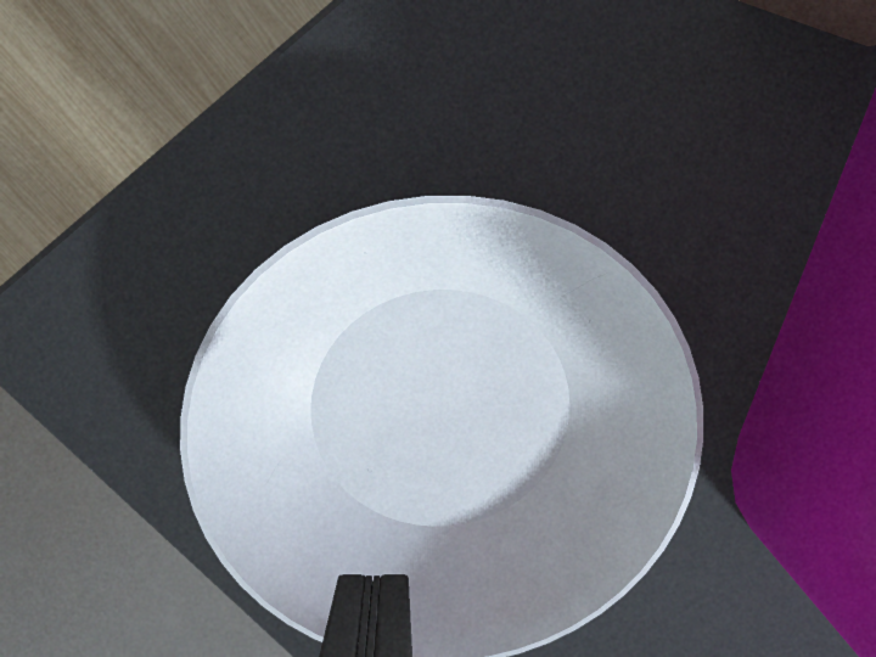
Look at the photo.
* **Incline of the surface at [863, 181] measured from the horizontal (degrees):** 90
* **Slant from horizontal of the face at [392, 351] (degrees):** 0
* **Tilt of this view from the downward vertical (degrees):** 18
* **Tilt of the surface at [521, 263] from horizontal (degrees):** 38
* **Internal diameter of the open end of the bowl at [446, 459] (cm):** 11.8
